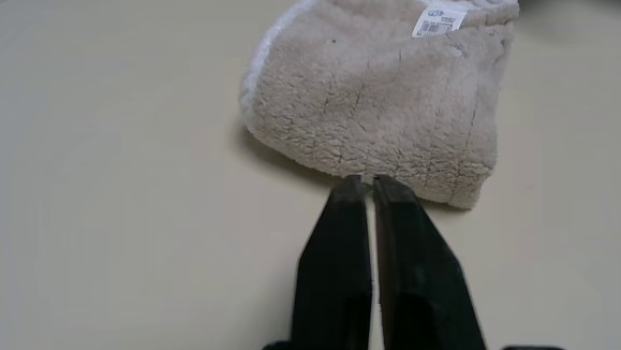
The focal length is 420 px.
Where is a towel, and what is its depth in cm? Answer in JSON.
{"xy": [361, 86], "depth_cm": 20.0}
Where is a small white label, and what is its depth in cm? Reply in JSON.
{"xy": [435, 22], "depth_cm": 25.6}
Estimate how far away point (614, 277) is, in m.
0.18
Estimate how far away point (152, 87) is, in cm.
27.4
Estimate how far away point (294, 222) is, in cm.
19.2
